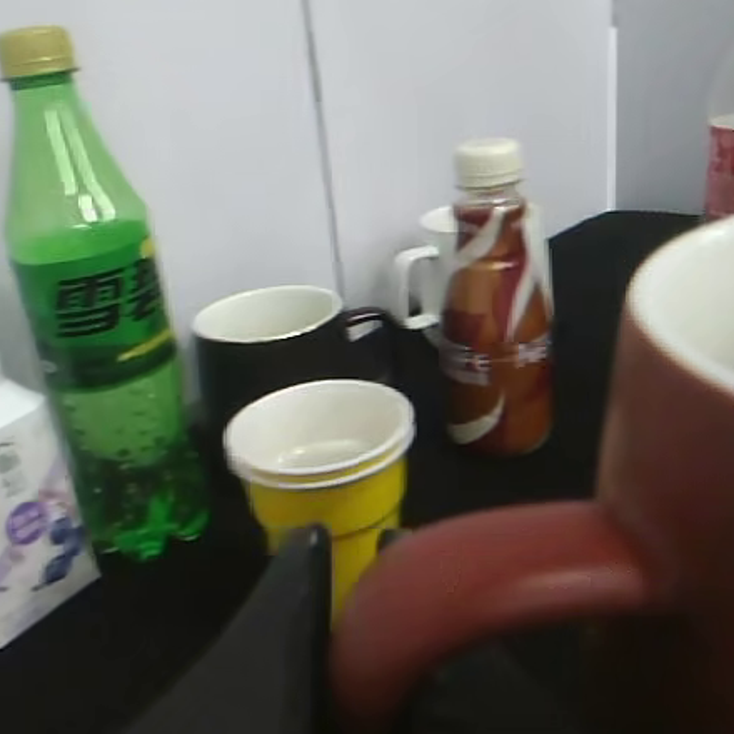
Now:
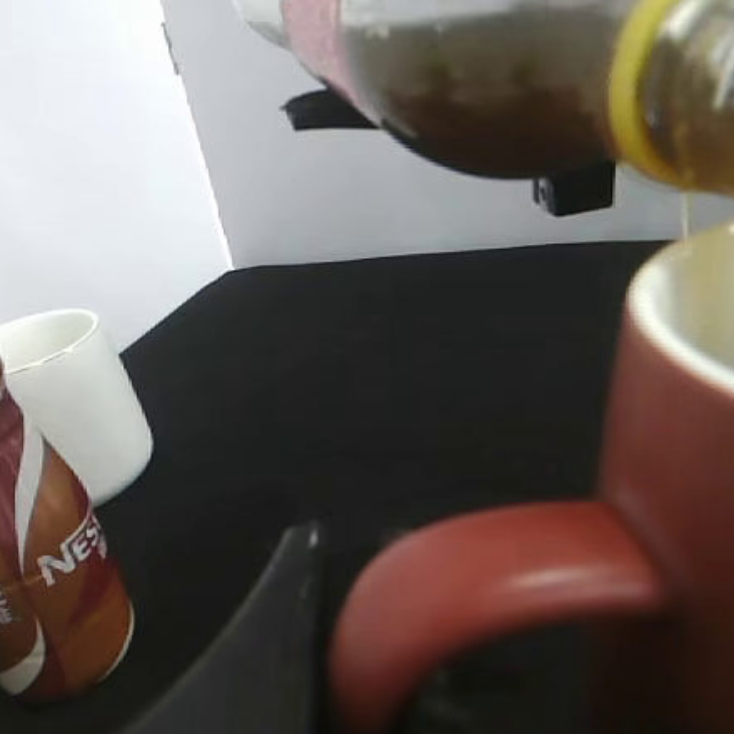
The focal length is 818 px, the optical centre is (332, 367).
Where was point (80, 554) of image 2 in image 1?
[540, 354]
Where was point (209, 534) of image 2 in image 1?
[605, 388]
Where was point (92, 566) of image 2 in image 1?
[544, 366]
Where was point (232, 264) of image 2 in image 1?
[612, 205]
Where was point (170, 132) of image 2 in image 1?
[595, 74]
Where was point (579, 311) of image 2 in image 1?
out of view
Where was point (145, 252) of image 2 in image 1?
[549, 176]
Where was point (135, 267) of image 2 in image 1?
[539, 187]
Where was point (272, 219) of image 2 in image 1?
[666, 168]
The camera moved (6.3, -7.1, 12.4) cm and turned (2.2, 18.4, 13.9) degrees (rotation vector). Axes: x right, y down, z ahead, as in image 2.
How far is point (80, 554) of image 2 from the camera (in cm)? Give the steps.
In image 1: (540, 354)
Lens distortion: small
Without the rotation = (540, 354) rotated by (-2.2, -18.4, -13.9) degrees = (270, 369)
Shift in x = 270 - 80 = 190 px
Pixels from centre = 270 - 332 = -62 px
Depth = (focal length · move right - pixels from centre · move ahead) / shift = (818 · 6.3 - (-62) · 12.4) / 190 = (5153.4 - (-768.8)) / 190 = 5922.2 / 190 = 31.2 cm
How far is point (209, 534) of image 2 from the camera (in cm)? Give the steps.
In image 1: (605, 388)
Lens distortion: small
Without the rotation = (605, 388) rotated by (-2.2, -18.4, -13.9) degrees = (336, 386)
Shift in y = 386 - 534 = -148 px
Pixels from centre = 386 - 367 = 19 px
Depth = (focal length · move down - pixels from centre · move ahead) / shift = (818 · (-7.1) - 19 · 12.4) / (-148) = (-5807.8 - 235.6) / (-148) = -6043.4 / (-148) = 40.8 cm
